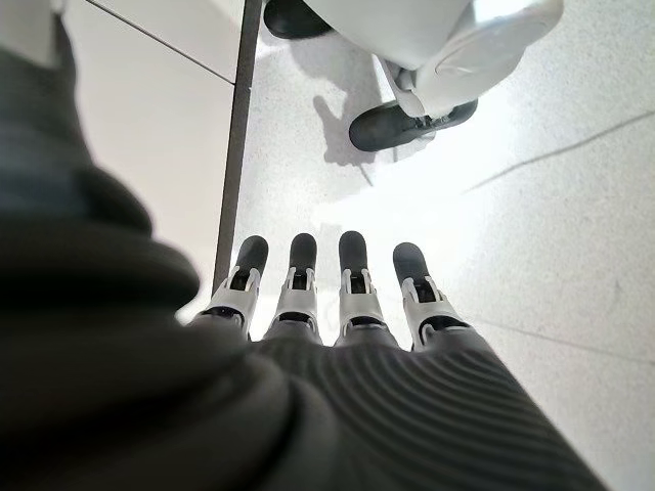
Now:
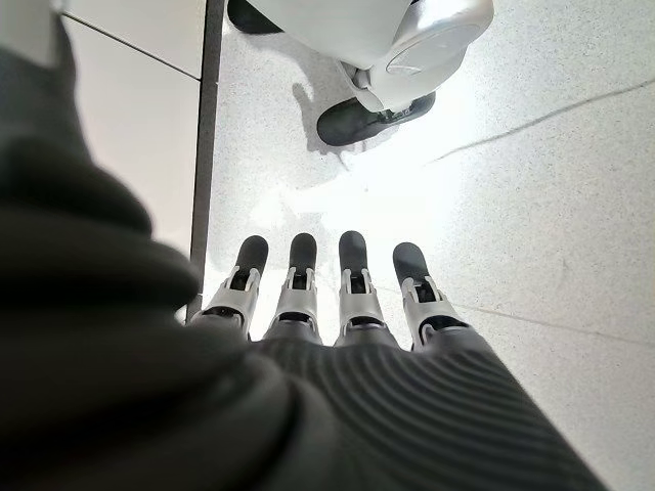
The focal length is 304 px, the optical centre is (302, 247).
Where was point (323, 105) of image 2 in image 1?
[356, 111]
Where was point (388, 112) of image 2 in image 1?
[426, 118]
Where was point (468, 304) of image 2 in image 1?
[506, 324]
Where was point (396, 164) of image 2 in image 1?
[432, 172]
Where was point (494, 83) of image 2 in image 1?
[542, 89]
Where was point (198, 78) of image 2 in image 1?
[232, 82]
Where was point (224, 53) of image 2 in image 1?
[259, 59]
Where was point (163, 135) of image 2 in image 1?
[195, 138]
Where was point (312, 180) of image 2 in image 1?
[342, 187]
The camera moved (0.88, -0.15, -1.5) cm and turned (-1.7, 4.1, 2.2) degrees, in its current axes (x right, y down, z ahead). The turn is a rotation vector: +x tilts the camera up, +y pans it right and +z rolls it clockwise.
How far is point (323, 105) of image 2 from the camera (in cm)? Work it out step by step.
Same point in image 1: (356, 111)
Lens distortion: small
With the camera's turn undone = (356, 111) rotated by (1.7, -4.1, -2.2) degrees = (329, 100)
Shift in x = 329 - 323 = 6 px, too small to triangulate
Depth ~ 47.5 cm
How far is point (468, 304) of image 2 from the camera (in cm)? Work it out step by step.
Same point in image 1: (506, 324)
Lens distortion: small
With the camera's turn undone = (506, 324) rotated by (1.7, -4.1, -2.2) degrees = (477, 304)
Shift in x = 477 - 468 = 9 px, too small to triangulate
Depth ~ 51.3 cm
